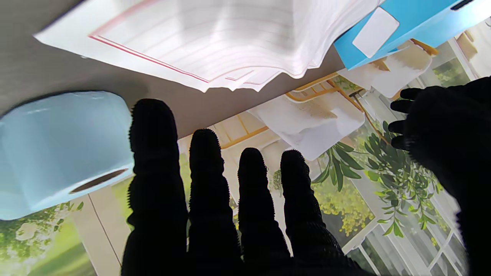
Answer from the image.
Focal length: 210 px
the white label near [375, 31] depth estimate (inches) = 12.7
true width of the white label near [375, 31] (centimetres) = 4.2
